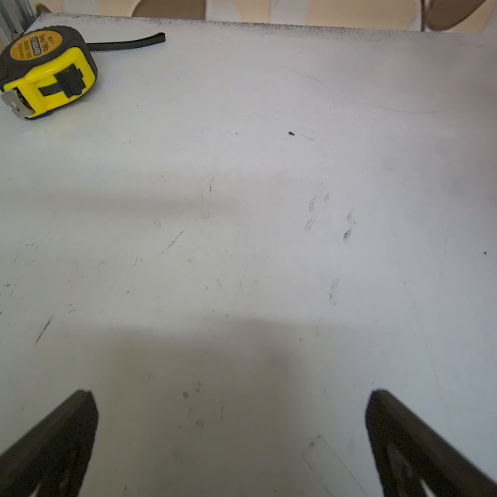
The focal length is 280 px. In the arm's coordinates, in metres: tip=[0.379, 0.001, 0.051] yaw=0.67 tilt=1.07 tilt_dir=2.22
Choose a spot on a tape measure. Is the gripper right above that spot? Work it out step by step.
Tape measure: at (47, 71)
Spot straight below the gripper: (229, 416)
Error right in the picture ≈ -0.137 m
Error up in the picture ≈ 0.210 m
Picture right, in the arm's axes = (cos(yaw), sin(yaw)) = (cos(0.67), sin(0.67)) = (0.784, 0.621)
Picture up, in the arm's axes = (-sin(yaw), cos(yaw)) = (-0.621, 0.784)
Move = error right · picture right + error up · picture up = -0.137 · (0.784, 0.621) + 0.210 · (-0.621, 0.784) = (-0.238, 0.080) m
Target = tip + move = (0.379, 0.001) + (-0.238, 0.080) = (0.141, 0.081) m
Length of the move = √((-0.238)² + 0.080²) = 0.251 m
Lined up (within 0.02 m)? 0.251 ≥ 0.02, so no
